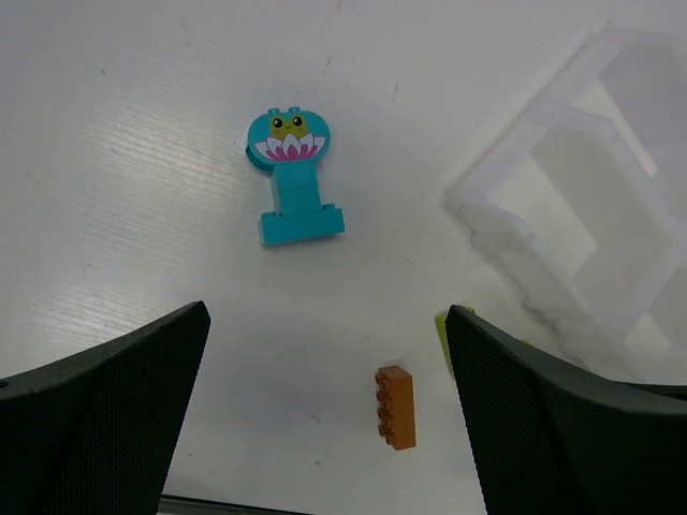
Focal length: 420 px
What left-right shift would put the TCP in line with the lego at (x=394, y=410)?
Options: 4.9 centimetres left | 4.9 centimetres right
Answer:
4.9 centimetres right
Along the viewing direction, how far away is the lego at (x=394, y=410)?
Options: 76.9 centimetres | 35.2 centimetres
Answer:
35.2 centimetres
